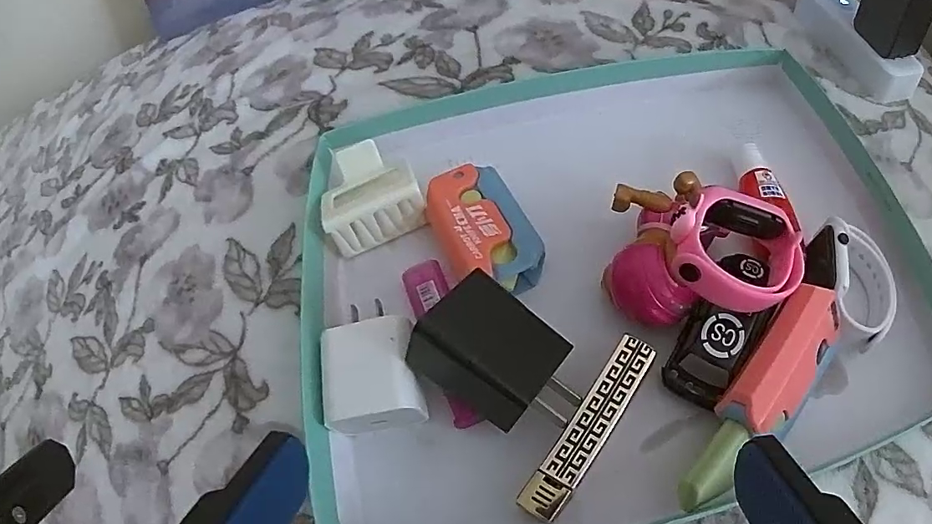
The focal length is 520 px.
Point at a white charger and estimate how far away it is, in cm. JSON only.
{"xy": [374, 373], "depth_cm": 20.1}
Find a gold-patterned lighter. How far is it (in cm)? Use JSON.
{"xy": [588, 423], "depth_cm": 18.8}
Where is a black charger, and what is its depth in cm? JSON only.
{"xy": [486, 348], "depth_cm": 18.7}
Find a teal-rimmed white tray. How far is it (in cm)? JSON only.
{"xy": [730, 122], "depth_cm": 27.9}
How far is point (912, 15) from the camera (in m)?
0.228
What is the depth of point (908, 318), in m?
0.207
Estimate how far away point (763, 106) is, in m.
0.284
